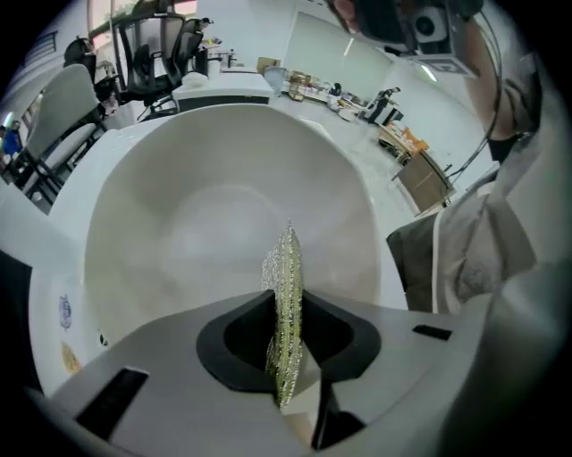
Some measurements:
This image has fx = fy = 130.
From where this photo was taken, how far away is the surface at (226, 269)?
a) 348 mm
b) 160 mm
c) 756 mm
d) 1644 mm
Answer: b
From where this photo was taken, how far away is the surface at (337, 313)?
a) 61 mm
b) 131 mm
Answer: a
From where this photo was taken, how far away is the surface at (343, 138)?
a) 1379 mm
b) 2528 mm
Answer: b
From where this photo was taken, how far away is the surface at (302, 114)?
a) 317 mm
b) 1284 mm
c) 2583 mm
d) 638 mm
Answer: c
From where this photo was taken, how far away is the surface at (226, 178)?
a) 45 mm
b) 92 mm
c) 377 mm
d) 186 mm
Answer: d
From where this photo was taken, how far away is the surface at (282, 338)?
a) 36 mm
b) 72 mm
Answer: b
